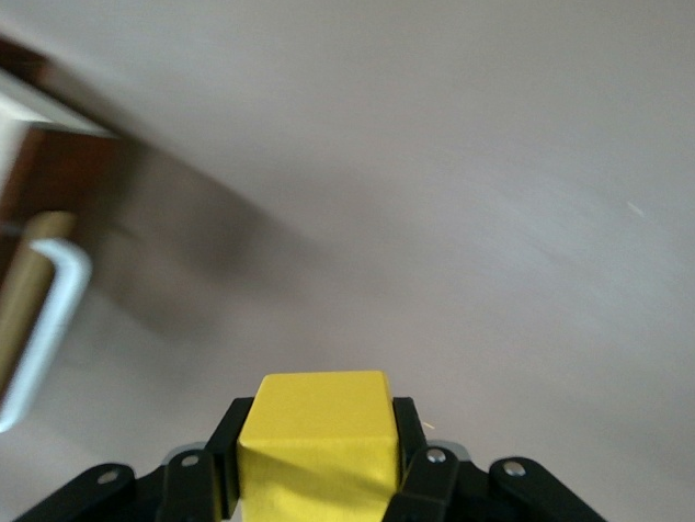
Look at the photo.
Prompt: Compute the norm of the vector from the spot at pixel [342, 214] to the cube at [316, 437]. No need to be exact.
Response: Straight line: 295 millimetres.

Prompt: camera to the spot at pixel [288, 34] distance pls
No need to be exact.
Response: 388 millimetres or so.

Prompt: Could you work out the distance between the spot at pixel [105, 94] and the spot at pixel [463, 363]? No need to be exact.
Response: About 442 millimetres, straight-line.

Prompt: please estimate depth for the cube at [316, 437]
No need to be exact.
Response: Its depth is about 128 millimetres.

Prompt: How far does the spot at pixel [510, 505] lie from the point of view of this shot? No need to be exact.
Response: 97 millimetres from the camera.

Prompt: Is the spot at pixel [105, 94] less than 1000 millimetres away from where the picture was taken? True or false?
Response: True

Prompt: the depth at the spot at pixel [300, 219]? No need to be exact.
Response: 413 millimetres or so.

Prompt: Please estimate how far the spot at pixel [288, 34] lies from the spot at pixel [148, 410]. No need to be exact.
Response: approx 419 millimetres

